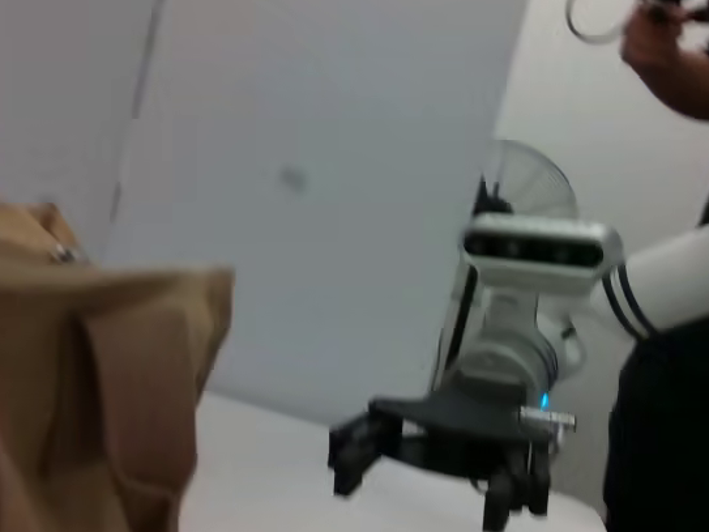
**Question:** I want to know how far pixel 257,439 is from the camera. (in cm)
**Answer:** 90.4

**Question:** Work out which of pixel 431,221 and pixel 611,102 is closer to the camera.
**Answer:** pixel 431,221

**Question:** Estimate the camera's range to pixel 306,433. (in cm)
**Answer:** 96.4

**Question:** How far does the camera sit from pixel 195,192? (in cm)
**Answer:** 100.0

